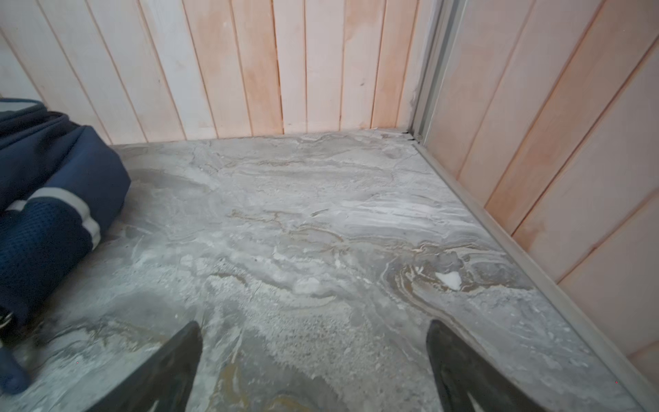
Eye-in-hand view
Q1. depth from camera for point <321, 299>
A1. 20.0 centimetres.

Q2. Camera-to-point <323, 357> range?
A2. 16.7 centimetres.

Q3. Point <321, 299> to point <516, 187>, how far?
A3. 30.0 centimetres.

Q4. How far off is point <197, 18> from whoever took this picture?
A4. 37.6 centimetres.

